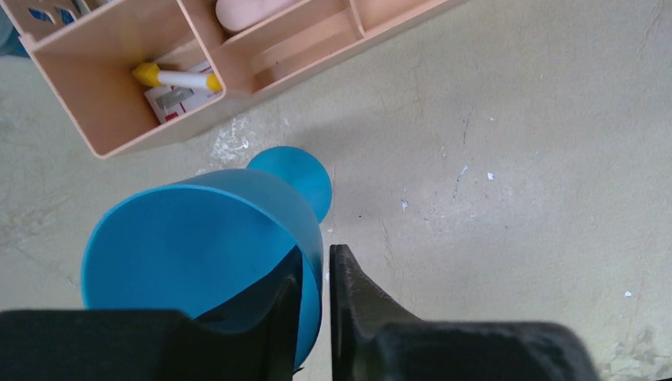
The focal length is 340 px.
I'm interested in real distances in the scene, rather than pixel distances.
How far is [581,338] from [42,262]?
488mm

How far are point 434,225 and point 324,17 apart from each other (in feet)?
0.586

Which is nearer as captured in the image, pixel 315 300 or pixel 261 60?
pixel 315 300

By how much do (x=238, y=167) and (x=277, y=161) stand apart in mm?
34

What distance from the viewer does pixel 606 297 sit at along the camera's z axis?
0.963 feet

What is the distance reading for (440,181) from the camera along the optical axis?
0.894 feet

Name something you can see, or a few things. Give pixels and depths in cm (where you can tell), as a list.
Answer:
- blue wine glass [198, 246]
- yellow-capped marker [178, 78]: 20.8 cm

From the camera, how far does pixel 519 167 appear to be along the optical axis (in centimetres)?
26.8

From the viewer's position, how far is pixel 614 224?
0.277 m

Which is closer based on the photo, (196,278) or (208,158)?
(196,278)

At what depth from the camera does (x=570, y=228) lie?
279mm

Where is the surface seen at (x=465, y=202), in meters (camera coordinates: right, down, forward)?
(0.101, 0.007, 0.276)

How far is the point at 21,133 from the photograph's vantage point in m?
0.273

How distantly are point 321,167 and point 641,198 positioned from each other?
0.849 feet

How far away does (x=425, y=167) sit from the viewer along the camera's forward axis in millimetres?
270

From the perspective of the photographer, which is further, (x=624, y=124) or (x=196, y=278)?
(x=624, y=124)

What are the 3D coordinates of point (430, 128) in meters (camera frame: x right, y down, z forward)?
(0.069, -0.050, 0.263)

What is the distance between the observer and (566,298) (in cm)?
29.5
